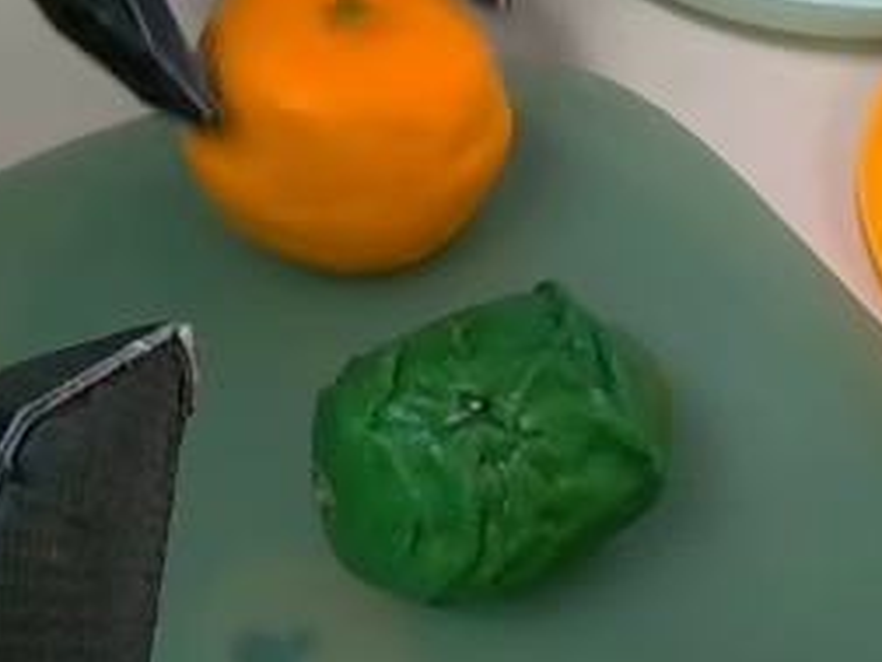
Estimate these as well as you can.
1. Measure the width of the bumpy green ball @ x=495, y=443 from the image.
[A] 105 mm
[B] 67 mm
[B]
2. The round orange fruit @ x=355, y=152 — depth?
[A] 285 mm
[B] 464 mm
[A]
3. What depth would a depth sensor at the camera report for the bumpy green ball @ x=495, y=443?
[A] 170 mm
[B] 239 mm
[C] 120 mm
[B]
